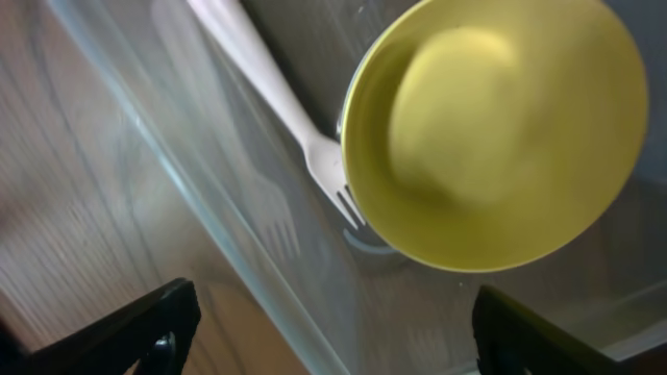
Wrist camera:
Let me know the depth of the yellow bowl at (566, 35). 13.2 centimeters.
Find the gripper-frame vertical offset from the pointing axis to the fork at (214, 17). Up by 7.9 centimeters.
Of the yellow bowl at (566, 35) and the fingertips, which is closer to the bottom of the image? The fingertips.
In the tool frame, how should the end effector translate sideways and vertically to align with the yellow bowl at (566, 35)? Right by 9.2 centimeters and up by 7.0 centimeters.
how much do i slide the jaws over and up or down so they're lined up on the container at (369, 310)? Right by 2.7 centimeters and down by 10.6 centimeters.
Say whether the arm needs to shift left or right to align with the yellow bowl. Right.
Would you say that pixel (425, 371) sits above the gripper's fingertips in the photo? No.
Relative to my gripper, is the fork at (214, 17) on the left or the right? Left.
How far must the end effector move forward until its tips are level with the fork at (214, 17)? 13.0 centimeters.
